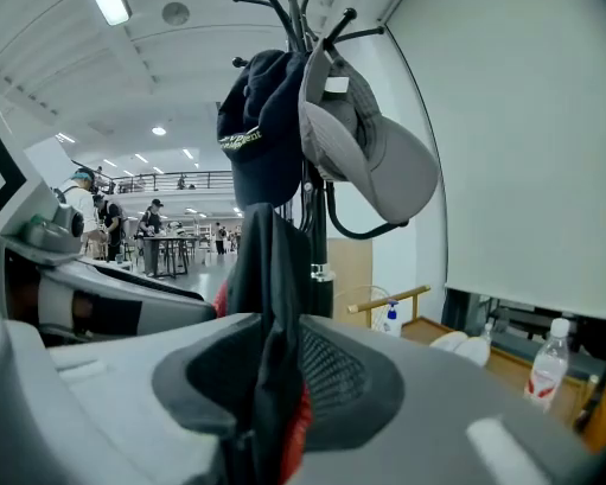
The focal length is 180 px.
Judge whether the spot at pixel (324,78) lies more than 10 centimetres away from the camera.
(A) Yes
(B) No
A
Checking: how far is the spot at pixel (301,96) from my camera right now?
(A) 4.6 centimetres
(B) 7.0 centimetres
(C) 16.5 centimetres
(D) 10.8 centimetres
C
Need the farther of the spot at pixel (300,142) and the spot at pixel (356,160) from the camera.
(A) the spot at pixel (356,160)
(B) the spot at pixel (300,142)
B
